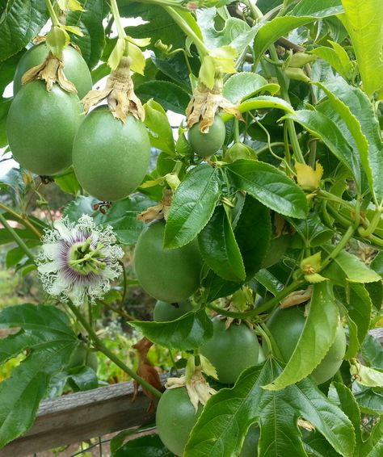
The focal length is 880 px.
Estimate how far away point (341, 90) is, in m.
0.623
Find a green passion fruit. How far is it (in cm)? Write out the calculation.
Location: (111, 154)
Edges: (106, 106), (111, 200)
Size in the image = sqrt((111 - 106)^2 + (200 - 106)^2) = 94 px
True size ≈ 5.7 cm
Distance = focal length * true size / size in the image = 880 * 5.7 / 94 = 53.4 cm
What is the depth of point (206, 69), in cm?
54.9
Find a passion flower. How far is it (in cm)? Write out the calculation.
Location: (78, 260)
Edges: (58, 298), (96, 226)
Size in the image = sqrt((96 - 58)^2 + (298 - 226)^2) = 81 px
True size ≈ 6.4 cm
Distance = focal length * true size / size in the image = 880 * 6.4 / 81 = 69.5 cm
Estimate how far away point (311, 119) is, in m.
0.605
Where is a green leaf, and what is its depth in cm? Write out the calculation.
Location: (312, 337)
Edges: (282, 388), (330, 285)
Size in the image = sqrt((330 - 282)^2 + (388 - 285)^2) = 114 px
True size ≈ 7.4 cm
Distance = focal length * true size / size in the image = 880 * 7.4 / 114 = 57.1 cm
